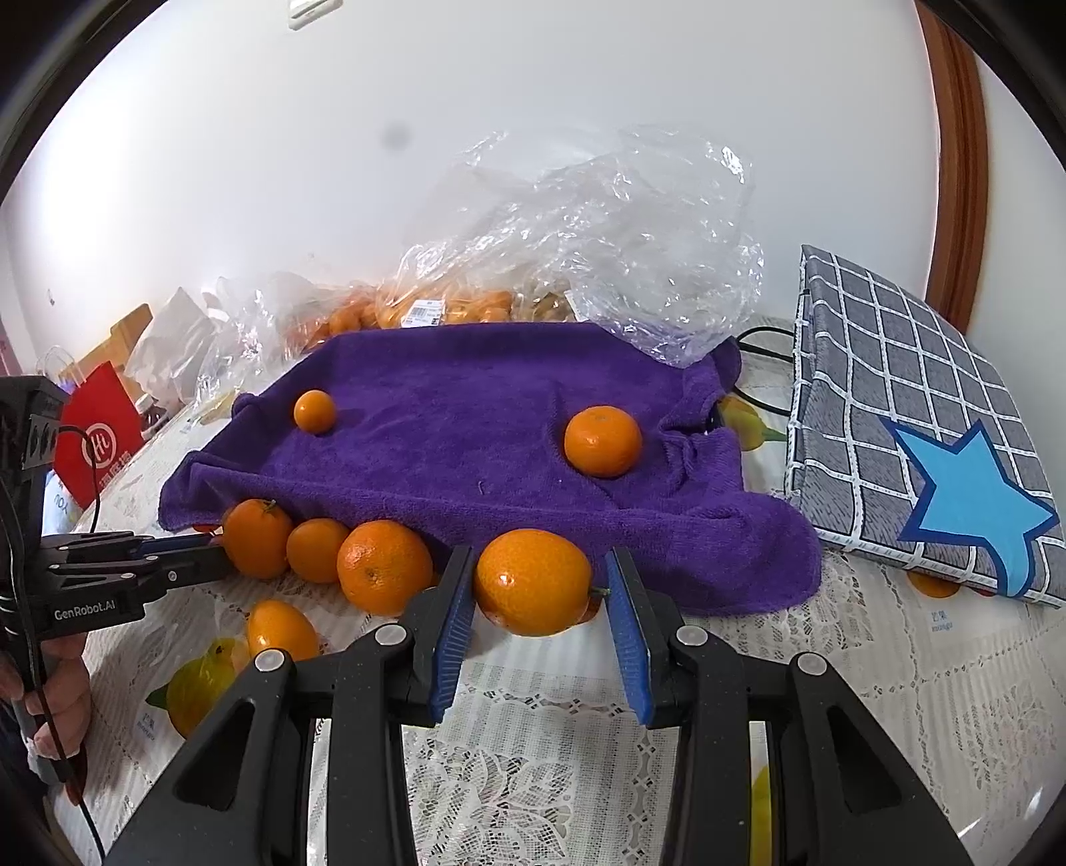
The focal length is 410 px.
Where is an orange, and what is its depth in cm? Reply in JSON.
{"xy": [531, 578], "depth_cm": 10.1}
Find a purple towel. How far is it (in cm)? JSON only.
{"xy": [446, 437], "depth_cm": 25.8}
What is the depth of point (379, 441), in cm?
26.2
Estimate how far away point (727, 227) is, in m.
0.24
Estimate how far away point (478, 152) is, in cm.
30.4
